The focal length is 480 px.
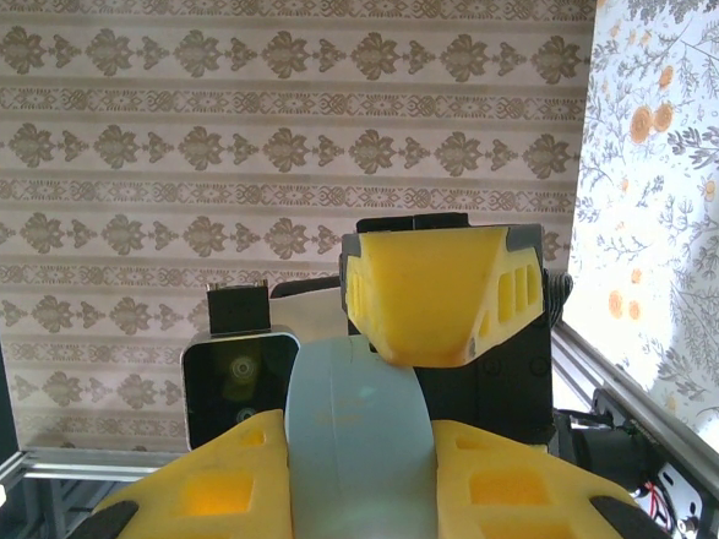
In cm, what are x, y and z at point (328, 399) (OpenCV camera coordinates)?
(-0.5, 2.3, 8.3)

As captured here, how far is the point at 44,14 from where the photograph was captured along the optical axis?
2.341ft

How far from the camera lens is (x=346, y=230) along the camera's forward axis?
30.58 inches

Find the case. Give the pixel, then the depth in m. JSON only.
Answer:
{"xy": [360, 457], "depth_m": 0.077}

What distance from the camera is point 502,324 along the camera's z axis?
0.323 feet

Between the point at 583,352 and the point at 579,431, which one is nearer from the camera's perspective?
the point at 579,431

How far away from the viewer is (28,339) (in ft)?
2.763

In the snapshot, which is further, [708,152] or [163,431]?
[163,431]

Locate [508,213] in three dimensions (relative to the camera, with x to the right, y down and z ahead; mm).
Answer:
(238, -89, 762)

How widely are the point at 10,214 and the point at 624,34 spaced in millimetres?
942

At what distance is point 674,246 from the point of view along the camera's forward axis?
17.73 inches

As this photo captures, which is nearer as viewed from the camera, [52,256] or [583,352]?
[583,352]

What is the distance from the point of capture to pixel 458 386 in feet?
0.537

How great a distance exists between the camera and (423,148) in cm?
74.4

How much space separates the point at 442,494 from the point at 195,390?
0.384 feet

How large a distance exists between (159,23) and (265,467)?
2.658 ft

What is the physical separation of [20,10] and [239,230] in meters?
0.468

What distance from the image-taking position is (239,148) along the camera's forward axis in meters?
0.752
